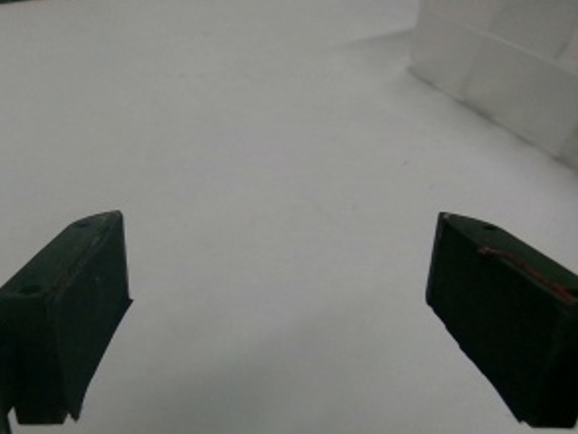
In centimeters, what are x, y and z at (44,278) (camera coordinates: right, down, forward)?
(-3.9, 1.0, 6.4)

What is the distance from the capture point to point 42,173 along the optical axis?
0.217 meters

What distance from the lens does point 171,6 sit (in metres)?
0.385

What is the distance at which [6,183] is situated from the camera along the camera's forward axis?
0.682 ft

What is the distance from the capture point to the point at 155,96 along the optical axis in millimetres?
281

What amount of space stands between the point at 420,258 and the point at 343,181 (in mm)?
61

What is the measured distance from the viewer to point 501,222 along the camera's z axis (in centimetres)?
24.4

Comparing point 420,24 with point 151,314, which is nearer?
point 151,314

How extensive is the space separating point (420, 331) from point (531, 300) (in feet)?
0.403

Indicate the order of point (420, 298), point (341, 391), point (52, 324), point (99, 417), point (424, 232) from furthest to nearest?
point (424, 232)
point (420, 298)
point (341, 391)
point (99, 417)
point (52, 324)

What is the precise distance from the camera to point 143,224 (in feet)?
0.671

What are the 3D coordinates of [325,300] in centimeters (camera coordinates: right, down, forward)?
(1.5, 3.7, 19.2)

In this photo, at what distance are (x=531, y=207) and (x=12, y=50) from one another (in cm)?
36.3

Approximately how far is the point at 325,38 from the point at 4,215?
29.1 cm

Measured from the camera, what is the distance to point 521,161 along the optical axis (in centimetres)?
28.5

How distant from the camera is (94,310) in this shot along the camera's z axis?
75 mm

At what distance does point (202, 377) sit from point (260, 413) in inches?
0.97

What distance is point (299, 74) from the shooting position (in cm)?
32.6

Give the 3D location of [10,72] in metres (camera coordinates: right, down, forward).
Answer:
(-0.194, -0.101, 0.277)

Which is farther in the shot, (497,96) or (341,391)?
(497,96)

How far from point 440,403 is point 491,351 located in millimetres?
99

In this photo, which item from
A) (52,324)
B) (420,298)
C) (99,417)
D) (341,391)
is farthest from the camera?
(420,298)

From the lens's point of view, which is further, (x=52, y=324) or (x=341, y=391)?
(x=341, y=391)
